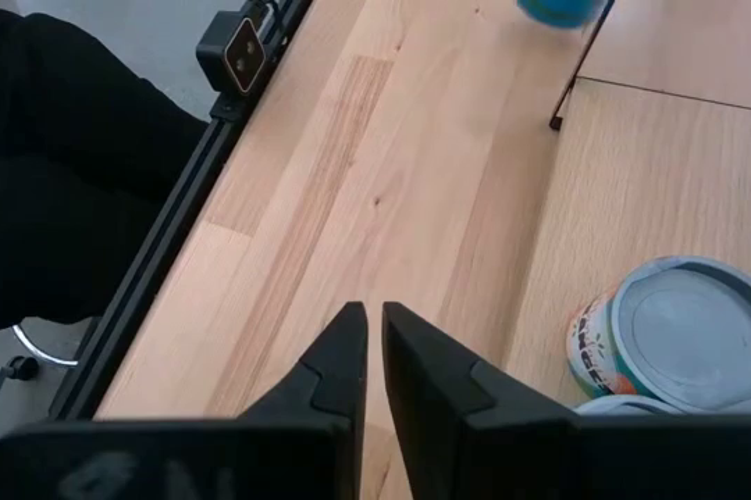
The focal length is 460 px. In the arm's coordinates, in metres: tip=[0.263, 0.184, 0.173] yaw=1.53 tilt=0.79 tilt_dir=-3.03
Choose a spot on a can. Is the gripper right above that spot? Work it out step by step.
Can: at (675, 338)
Going straight down, the gripper lands at: (395, 401)
Gap right in the picture ≈ 0.115 m
Gap up in the picture ≈ 0.015 m
Picture right, in the arm's axes = (cos(yaw), sin(yaw)) = (cos(1.53), sin(1.53)) = (0.041, 0.999)
Picture up, in the arm's axes = (-sin(yaw), cos(yaw)) = (-0.999, 0.041)
Move = gap right * picture right + gap up * picture up = 0.115 * (0.041, 0.999) + 0.015 * (-0.999, 0.041) = (-0.010, 0.116) m
New position = tip + move = (0.263, 0.184) + (-0.010, 0.116) = (0.253, 0.300) m
Length of the move = sqrt((-0.010)^2 + 0.116^2) = 0.116 m
Lined up (within 0.02 m)? 0.116 >= 0.02, so no
